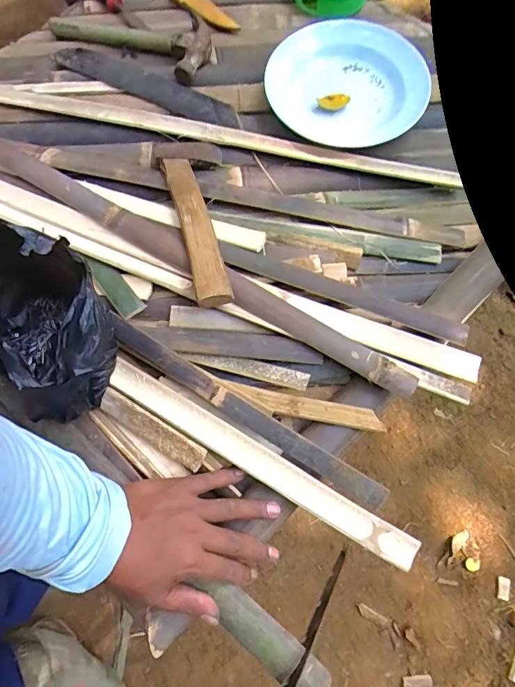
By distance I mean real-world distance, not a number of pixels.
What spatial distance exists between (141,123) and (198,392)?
40.2 cm

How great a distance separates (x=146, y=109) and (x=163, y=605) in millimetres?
622

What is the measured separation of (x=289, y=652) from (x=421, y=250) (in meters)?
0.449

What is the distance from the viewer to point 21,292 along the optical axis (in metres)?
0.468

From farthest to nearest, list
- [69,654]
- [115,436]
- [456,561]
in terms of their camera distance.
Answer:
[456,561], [69,654], [115,436]

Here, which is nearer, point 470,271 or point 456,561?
point 470,271

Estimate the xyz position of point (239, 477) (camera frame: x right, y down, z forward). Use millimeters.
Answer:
(-18, 134, 434)

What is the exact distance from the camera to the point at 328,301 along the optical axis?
49.1 centimetres

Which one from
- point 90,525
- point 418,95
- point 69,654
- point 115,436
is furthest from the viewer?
point 69,654

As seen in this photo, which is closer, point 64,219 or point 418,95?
point 64,219

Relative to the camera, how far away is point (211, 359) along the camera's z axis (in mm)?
476

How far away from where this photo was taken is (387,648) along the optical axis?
97.5 centimetres

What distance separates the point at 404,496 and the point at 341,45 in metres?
0.969

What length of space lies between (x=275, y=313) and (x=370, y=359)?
0.365ft

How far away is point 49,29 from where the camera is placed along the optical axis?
2.240 ft

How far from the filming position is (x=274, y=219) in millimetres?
551

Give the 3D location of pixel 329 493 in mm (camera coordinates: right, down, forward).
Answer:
(69, 143, 414)

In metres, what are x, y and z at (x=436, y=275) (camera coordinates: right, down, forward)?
(0.222, -0.084, 0.536)

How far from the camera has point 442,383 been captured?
1.492 ft

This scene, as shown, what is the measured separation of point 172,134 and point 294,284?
291mm

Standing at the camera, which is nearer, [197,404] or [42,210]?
[197,404]

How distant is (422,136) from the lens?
604mm

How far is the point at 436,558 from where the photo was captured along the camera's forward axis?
1.045 m
